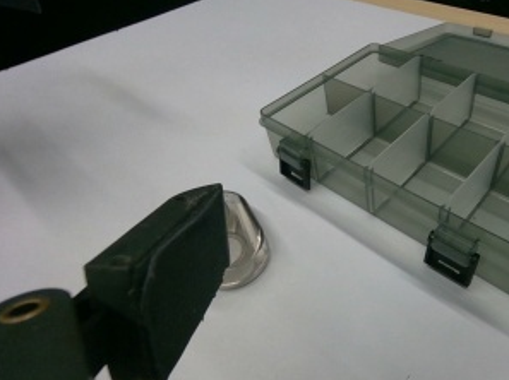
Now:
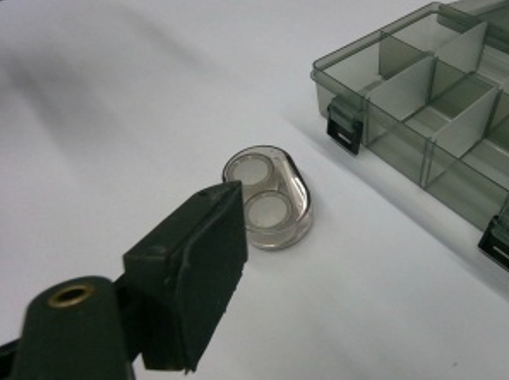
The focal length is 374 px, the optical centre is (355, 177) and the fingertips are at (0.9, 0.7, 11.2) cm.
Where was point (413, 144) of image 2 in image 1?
[354, 174]
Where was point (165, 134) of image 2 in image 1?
[131, 188]
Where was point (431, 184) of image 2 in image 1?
[379, 209]
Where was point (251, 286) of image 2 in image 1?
[213, 326]
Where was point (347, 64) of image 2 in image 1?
[293, 107]
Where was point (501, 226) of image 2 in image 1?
[439, 241]
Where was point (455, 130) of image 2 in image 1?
[392, 157]
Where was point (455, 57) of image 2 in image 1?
[393, 90]
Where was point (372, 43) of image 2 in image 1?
[317, 86]
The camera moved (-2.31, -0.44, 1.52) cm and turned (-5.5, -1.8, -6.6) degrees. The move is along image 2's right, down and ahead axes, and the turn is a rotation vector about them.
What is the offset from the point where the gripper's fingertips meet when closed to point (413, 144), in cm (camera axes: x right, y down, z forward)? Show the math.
In image 1: (354, 174)
Lens distortion: small
With the camera's turn undone = (354, 174) rotated by (5.5, 1.8, 6.6) degrees = (368, 139)
Parallax in x = 368 − 413 = -45 px
Pixels from centre = 368 − 355 = 13 px
Depth = (focal length × move right − pixels from centre × move ahead) ÷ parallax = (374 × (-2.31) − 13 × 1.52) ÷ (-45) = (-863.94 − 19.76) ÷ (-45) = -883.7 ÷ (-45) = 19.6 cm
Right of the camera = (x − centre x) × depth ÷ focal length = (413 − 355) × 19.6 ÷ 374 = 3.0 cm
Down from the camera = (y − centre y) × depth ÷ focal length = (144 − 177) × 19.6 ÷ 374 = -1.7 cm
From the fingertips = (right, down, depth) − fingertips = (3.0, -1.7, 19.6) − (0.9, 0.7, 11.2) = (2.1, -2.4, 8.4) cm
Would the fingertips close on that exact spot? no
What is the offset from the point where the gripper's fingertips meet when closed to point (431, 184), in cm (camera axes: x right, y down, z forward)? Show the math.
In image 1: (379, 209)
Lens distortion: small
With the camera's turn undone = (379, 209) rotated by (5.5, 1.8, 6.6) degrees = (389, 176)
Parallax in x = 389 − 431 = -42 px
Pixels from centre = 389 − 355 = 34 px
Depth = (focal length × move right − pixels from centre × move ahead) ÷ parallax = (374 × (-2.31) − 34 × 1.52) ÷ (-42) = (-863.94 − 51.68) ÷ (-42) = -915.62 ÷ (-42) = 21.8 cm
Right of the camera = (x − centre x) × depth ÷ focal length = (431 − 355) × 21.8 ÷ 374 = 4.4 cm
Down from the camera = (y − centre y) × depth ÷ focal length = (184 − 177) × 21.8 ÷ 374 = 0.4 cm
From the fingertips = (right, down, depth) − fingertips = (4.4, 0.4, 21.8) − (0.9, 0.7, 11.2) = (3.5, -0.3, 10.6) cm
Would the fingertips close on that exact spot? no
